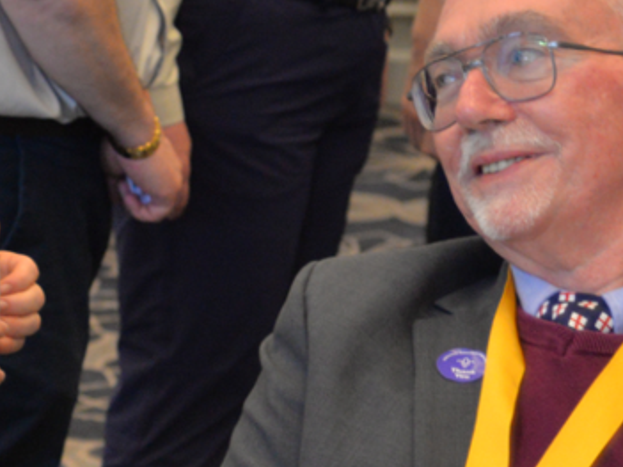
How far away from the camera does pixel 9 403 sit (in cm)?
199

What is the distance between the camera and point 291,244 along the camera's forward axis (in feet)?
7.96

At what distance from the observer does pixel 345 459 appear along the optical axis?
55.6 inches

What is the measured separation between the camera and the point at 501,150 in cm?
150

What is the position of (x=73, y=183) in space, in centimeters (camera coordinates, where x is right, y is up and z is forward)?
(-34, 7, 205)

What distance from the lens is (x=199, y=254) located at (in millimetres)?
2337

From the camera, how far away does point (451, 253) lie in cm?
160

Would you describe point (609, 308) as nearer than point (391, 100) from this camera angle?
Yes

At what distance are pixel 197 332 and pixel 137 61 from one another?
1.59ft

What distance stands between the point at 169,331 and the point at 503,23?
3.31 ft

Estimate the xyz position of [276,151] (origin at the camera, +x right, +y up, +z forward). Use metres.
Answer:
(-0.06, 0.13, 2.36)

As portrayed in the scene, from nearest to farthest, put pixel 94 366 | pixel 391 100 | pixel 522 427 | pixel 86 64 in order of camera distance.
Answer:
1. pixel 522 427
2. pixel 86 64
3. pixel 94 366
4. pixel 391 100

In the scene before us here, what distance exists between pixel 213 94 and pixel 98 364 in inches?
79.5

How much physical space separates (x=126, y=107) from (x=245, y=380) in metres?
0.60

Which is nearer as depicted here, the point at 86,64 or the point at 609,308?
the point at 609,308

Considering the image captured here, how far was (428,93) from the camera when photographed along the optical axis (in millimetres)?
1628

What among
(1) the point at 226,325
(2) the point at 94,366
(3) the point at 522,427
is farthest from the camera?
(2) the point at 94,366

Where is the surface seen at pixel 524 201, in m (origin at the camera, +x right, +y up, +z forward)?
(0.21, 0.03, 1.48)

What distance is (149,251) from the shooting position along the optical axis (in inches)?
92.3

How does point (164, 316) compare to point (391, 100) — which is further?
point (391, 100)

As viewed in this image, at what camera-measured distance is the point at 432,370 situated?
1.47m

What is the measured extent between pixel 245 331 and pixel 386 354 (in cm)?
88

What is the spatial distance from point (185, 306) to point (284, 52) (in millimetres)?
435
